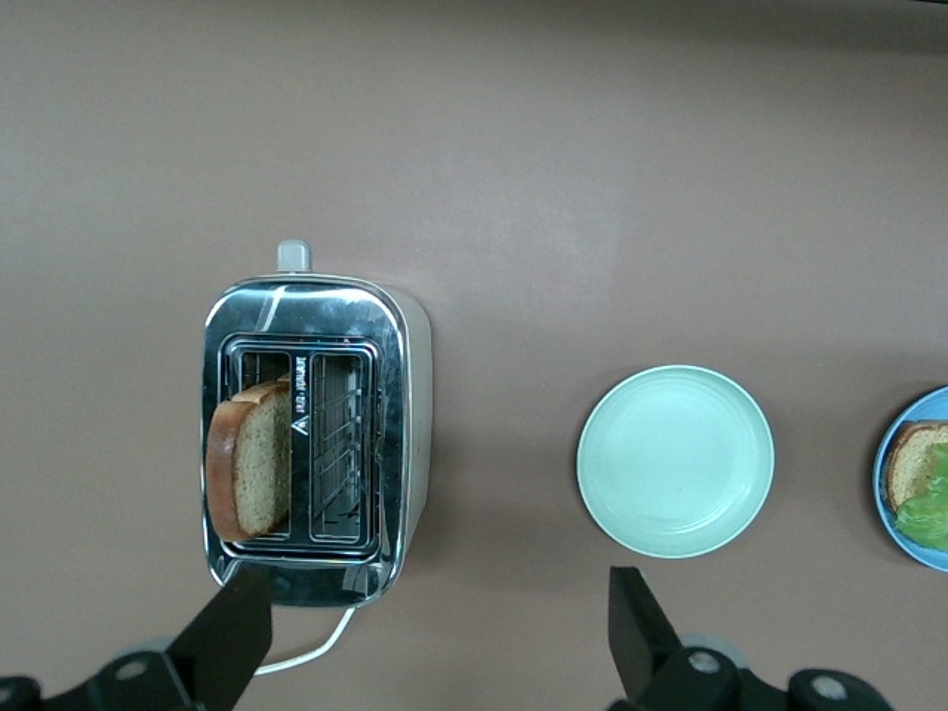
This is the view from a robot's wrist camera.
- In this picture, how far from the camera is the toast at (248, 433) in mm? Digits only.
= 383
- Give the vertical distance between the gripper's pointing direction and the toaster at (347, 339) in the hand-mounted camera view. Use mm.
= 57 up
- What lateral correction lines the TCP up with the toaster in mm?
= 83 left
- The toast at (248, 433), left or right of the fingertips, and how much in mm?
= 144 left
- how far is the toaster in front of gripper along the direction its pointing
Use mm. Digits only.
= 247
